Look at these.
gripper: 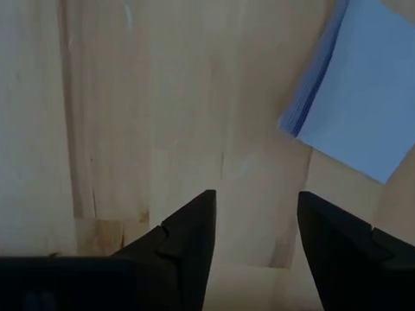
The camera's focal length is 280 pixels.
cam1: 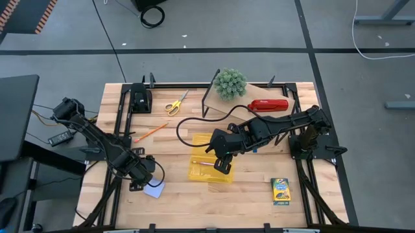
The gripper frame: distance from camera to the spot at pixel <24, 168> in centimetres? roughly 17.3 centimeters
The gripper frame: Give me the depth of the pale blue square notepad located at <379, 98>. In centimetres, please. roughly 14.3 centimeters
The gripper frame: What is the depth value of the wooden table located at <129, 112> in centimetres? roughly 15.9 centimeters
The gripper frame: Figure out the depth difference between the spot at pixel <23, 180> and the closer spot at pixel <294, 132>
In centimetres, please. roughly 2.7 centimeters
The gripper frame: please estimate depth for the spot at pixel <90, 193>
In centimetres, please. roughly 17.5 centimeters
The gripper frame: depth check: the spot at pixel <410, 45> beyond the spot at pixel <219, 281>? no
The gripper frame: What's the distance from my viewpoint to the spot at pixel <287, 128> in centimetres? roughly 14.9 centimeters
